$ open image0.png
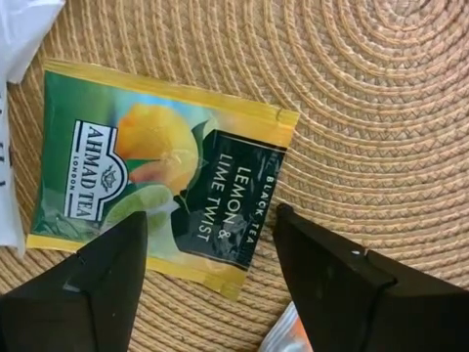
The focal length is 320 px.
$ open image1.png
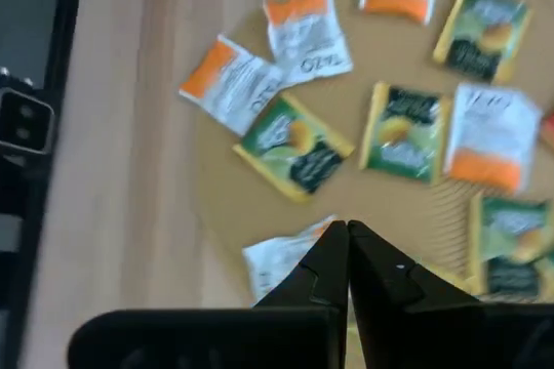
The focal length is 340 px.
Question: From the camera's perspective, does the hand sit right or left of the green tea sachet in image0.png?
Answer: right

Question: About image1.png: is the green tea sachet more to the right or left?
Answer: right

